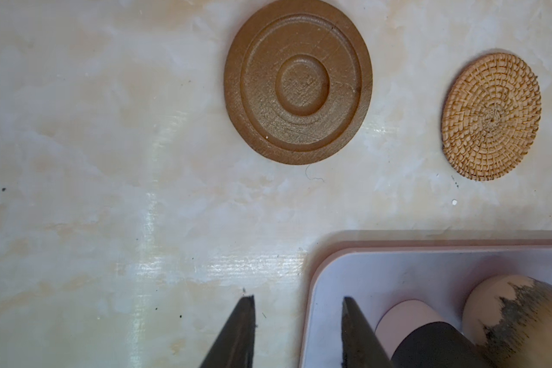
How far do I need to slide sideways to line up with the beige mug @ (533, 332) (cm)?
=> Best guess: 18.8 centimeters to the right.
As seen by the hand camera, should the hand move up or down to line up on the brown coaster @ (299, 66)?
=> Up, in the image.
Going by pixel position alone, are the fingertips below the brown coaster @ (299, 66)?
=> Yes.
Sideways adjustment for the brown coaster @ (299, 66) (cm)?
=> Just about 0.4 centimeters to the right.
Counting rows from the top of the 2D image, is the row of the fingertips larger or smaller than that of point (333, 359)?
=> The row number is smaller for the fingertips.
